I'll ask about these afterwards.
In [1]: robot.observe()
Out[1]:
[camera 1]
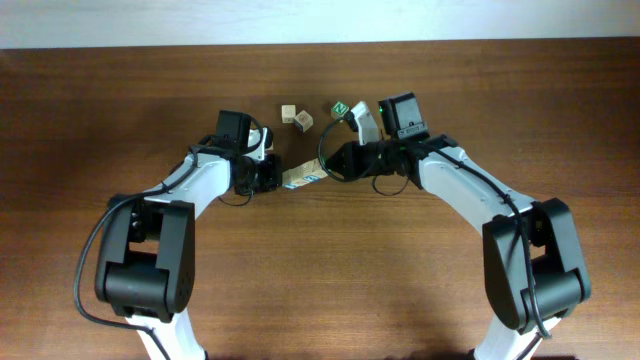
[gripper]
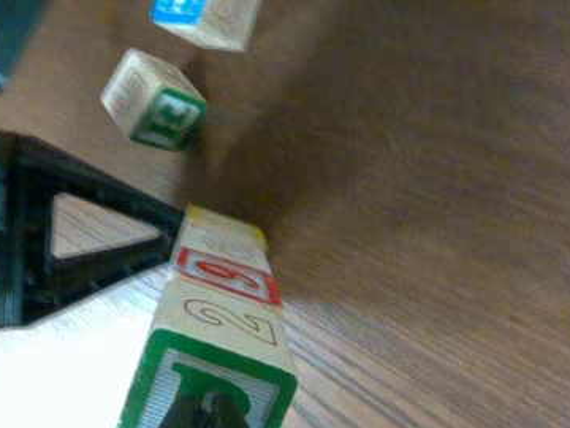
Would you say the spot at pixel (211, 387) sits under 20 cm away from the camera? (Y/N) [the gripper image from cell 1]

Y

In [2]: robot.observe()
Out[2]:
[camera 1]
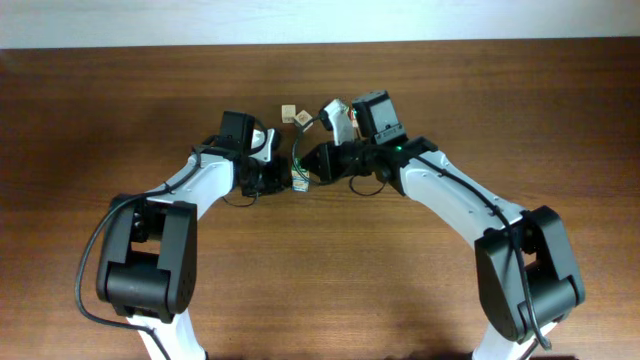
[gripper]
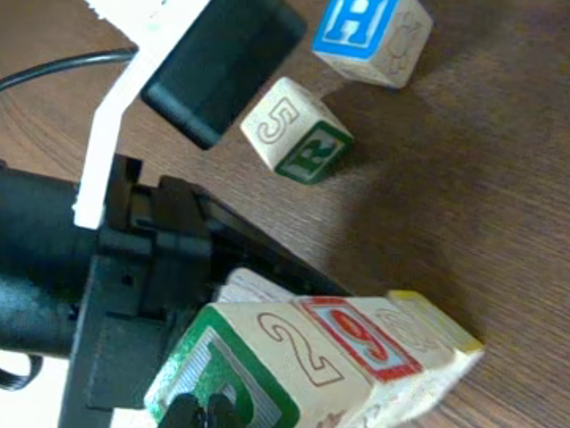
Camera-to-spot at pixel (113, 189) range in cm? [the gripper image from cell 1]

It's 18.6 cm away.

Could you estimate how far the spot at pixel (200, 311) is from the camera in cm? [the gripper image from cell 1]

Estimated at 10.8 cm.

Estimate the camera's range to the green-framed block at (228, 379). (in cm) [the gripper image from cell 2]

The green-framed block at (228, 379) sits about 9.9 cm away.

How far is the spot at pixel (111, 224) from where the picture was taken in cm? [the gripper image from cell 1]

26.6 cm from the camera.

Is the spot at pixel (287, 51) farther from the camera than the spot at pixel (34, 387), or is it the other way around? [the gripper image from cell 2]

The spot at pixel (34, 387) is farther.

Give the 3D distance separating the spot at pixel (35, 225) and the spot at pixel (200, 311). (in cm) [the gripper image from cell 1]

Roughly 9.6 cm in a straight line.

